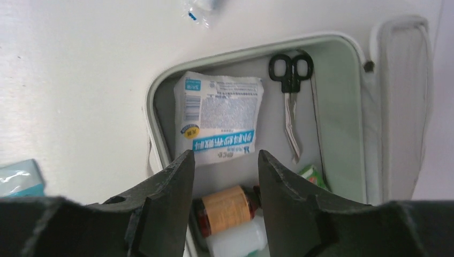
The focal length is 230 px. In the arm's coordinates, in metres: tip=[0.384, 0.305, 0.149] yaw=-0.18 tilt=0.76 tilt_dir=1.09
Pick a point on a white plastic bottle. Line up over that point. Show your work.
White plastic bottle: at (241, 240)
Going straight down, the gripper lands at: (199, 128)
Offset right in the picture ≈ 0.046 m
Offset up in the picture ≈ -0.135 m
Picture right, in the arm's axes = (cos(yaw), sin(yaw)) = (cos(-0.18), sin(-0.18)) = (0.984, -0.179)
Picture up, in the arm's axes = (-sin(yaw), cos(yaw)) = (0.179, 0.984)
Move = offset right * picture right + offset up * picture up = 0.046 * (0.984, -0.179) + (-0.135) * (0.179, 0.984) = (0.021, -0.141) m
Goal = tip + move = (0.384, 0.305) + (0.021, -0.141) = (0.405, 0.164) m
Distance to move = sqrt(0.021^2 + (-0.141)^2) = 0.143 m
Lined up already (within 0.02 m)? 0.143 >= 0.02, so no
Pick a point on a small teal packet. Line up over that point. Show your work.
Small teal packet: at (21, 179)
Going straight down, the gripper lands at: (199, 128)
Offset right in the picture ≈ -0.177 m
Offset up in the picture ≈ -0.046 m
Picture right, in the arm's axes = (cos(yaw), sin(yaw)) = (cos(-0.18), sin(-0.18)) = (0.984, -0.179)
Picture up, in the arm's axes = (-sin(yaw), cos(yaw)) = (0.179, 0.984)
Move = offset right * picture right + offset up * picture up = -0.177 * (0.984, -0.179) + (-0.046) * (0.179, 0.984) = (-0.182, -0.014) m
Goal = tip + move = (0.384, 0.305) + (-0.182, -0.014) = (0.202, 0.291) m
Distance to move = sqrt((-0.182)^2 + (-0.014)^2) = 0.183 m
Lined up already (within 0.02 m)? 0.183 >= 0.02, so no
